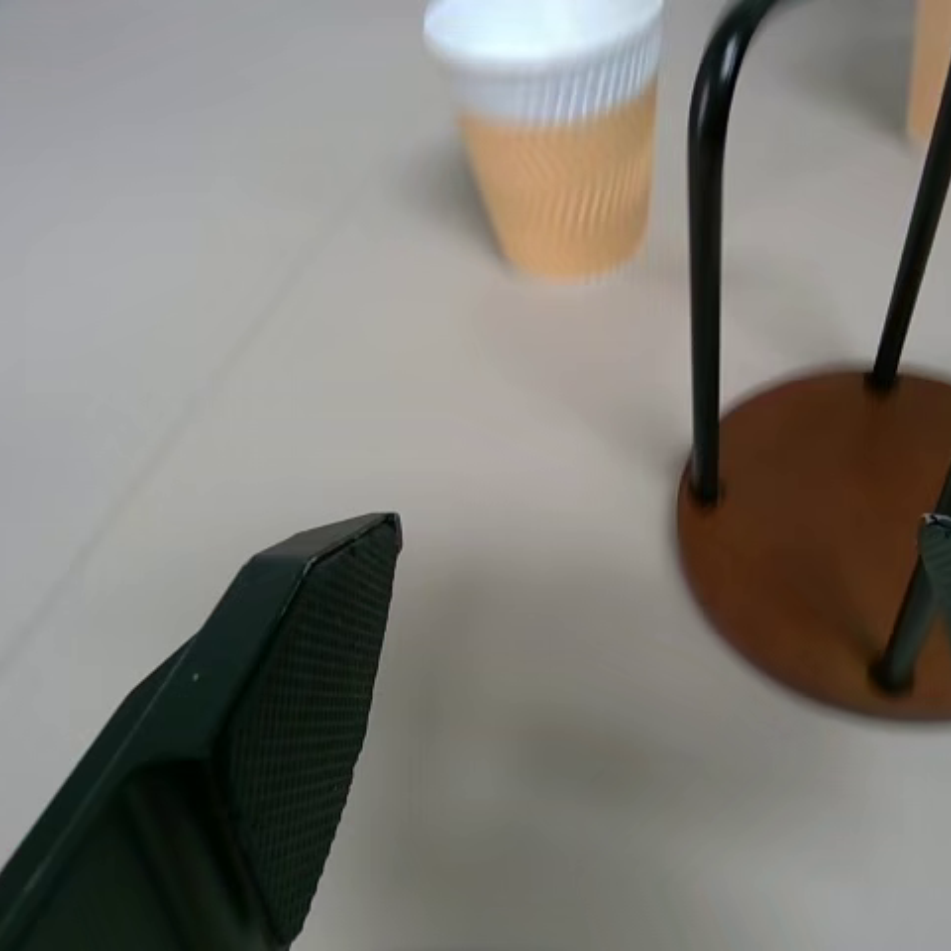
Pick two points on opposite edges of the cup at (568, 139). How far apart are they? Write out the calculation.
True size ≈ 6.0 cm
Edges: (464, 139), (652, 139)
Size in pixels = 652 - 464 = 188 px
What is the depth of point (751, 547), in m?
0.20
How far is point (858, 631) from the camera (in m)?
0.18
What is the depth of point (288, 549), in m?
0.08
